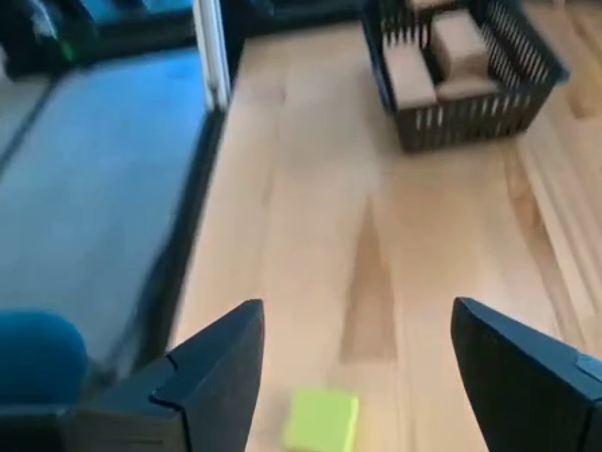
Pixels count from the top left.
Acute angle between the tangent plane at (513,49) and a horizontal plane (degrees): 81°
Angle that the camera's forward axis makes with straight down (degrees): 40°
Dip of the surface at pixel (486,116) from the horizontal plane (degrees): 78°
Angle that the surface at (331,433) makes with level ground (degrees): 4°
